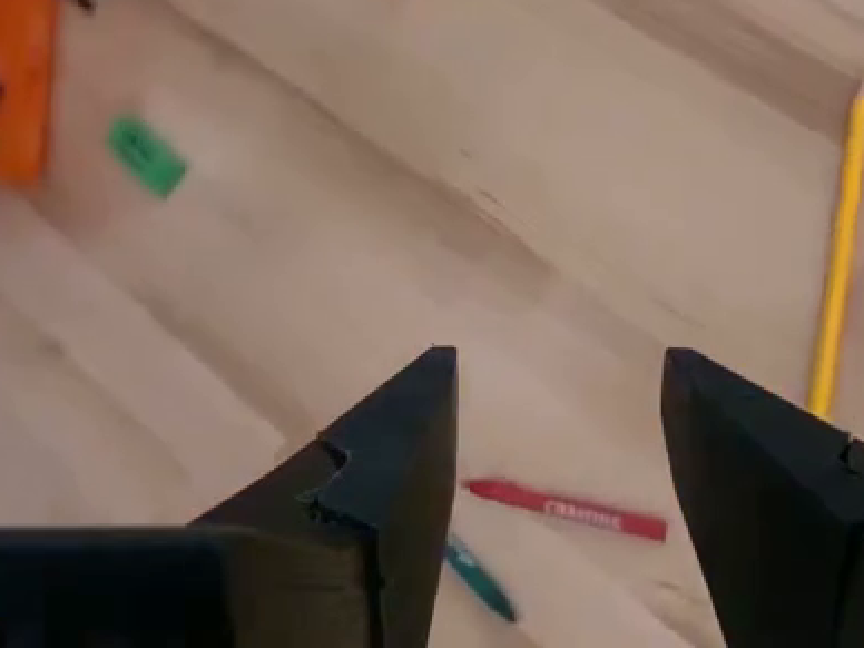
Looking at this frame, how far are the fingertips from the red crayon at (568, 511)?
21.6 centimeters
